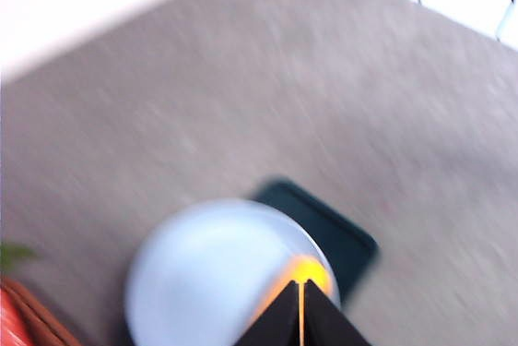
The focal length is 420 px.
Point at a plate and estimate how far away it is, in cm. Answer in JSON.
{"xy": [201, 273], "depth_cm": 46.3}
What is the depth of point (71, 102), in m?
0.611
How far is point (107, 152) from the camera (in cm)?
56.3
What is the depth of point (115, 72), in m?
0.659
